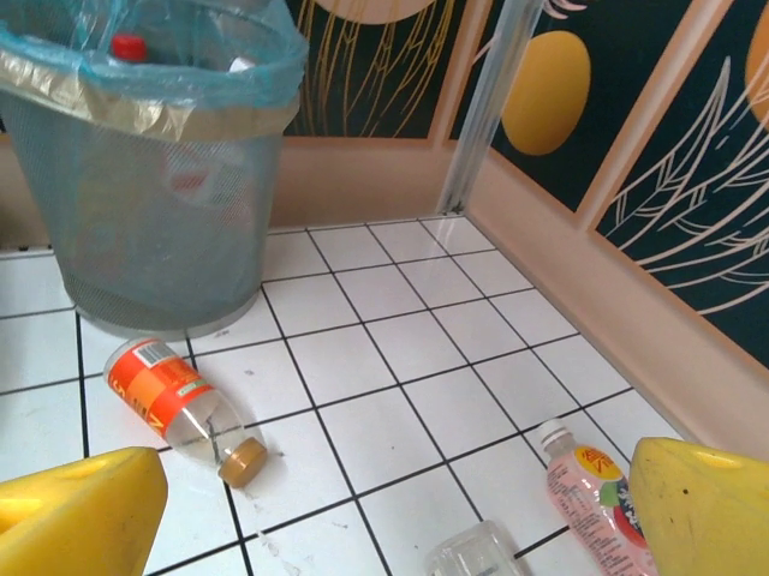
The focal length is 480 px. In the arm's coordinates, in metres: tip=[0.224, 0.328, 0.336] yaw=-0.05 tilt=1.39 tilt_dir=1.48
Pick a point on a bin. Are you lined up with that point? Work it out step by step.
Bin: at (158, 229)
Where the gripper would land if lowered straight down: below the image
Error right in the image ~ -0.168 m
Error up in the image ~ 0.311 m
Image right, in the arm's axes = (cos(yaw), sin(yaw)) = (cos(-0.05), sin(-0.05)) = (0.999, -0.050)
Image up, in the arm's axes = (-sin(yaw), cos(yaw)) = (0.050, 0.999)
Move = error right * image right + error up * image up = -0.168 * (0.999, -0.050) + 0.311 * (0.050, 0.999) = (-0.152, 0.319) m
Goal = tip + move = (0.224, 0.328) + (-0.152, 0.319) = (0.072, 0.647) m
Distance to move = sqrt((-0.152)**2 + 0.319**2) = 0.353 m
Lined up (within 0.02 m)? 0.353 >= 0.02, so no
